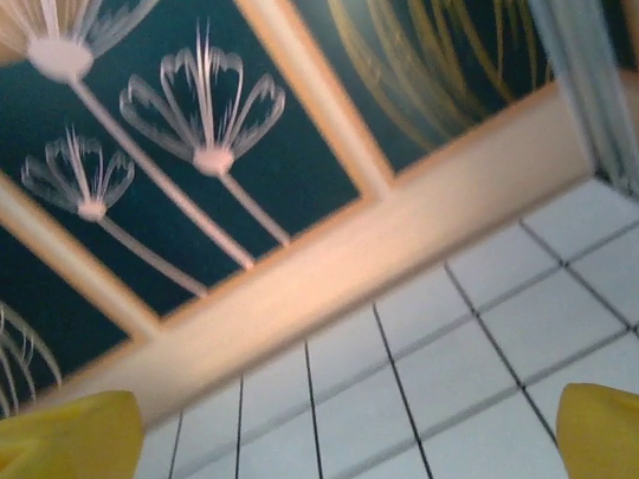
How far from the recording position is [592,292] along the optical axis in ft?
1.35

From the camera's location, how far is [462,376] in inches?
16.69

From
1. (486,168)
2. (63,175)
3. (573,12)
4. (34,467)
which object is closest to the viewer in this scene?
(34,467)

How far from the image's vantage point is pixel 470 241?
560 millimetres

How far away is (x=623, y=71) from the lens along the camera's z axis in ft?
1.50

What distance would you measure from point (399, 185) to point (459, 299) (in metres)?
0.15

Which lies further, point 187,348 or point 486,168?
point 187,348

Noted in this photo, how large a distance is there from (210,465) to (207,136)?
36.3cm

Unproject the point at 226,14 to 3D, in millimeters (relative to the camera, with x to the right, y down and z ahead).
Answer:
(-89, -217, 451)

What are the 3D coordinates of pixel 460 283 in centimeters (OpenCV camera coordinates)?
(15.8, 4.9, 51.5)

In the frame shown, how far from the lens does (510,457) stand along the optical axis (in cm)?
34.7

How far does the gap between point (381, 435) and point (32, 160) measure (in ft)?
1.48

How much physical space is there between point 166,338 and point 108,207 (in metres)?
0.19

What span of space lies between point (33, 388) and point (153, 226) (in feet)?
1.01

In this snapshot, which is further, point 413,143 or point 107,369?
point 107,369

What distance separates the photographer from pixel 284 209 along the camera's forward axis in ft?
1.81

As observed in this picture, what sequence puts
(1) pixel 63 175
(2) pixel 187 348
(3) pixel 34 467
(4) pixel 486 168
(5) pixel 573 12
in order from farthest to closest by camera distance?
(2) pixel 187 348
(4) pixel 486 168
(1) pixel 63 175
(5) pixel 573 12
(3) pixel 34 467

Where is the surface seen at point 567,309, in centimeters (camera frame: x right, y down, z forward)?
(22.5, 6.3, 41.4)

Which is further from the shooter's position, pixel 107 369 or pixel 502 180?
pixel 107 369

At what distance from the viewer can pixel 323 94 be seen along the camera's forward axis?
494 millimetres

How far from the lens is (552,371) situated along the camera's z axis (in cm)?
38.0

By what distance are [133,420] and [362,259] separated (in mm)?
508

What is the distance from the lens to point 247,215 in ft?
1.81
